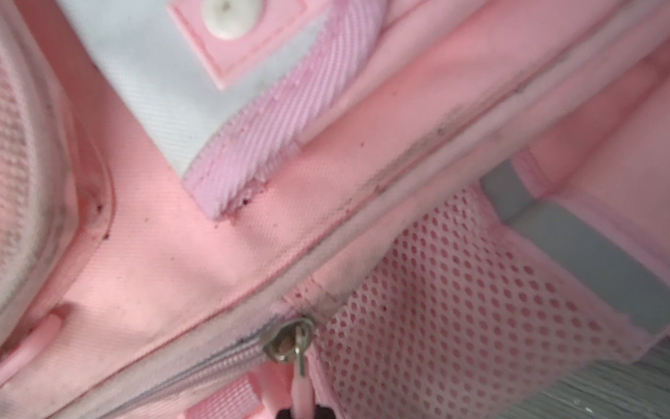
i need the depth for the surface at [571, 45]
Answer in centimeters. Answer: 7.5 centimeters
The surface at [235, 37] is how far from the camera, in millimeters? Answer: 72 millimeters
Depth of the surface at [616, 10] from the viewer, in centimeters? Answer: 7.5 centimeters
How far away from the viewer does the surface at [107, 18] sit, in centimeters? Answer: 7.6 centimeters
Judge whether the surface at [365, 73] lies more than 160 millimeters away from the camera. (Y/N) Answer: N
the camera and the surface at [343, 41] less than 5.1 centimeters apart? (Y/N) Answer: N
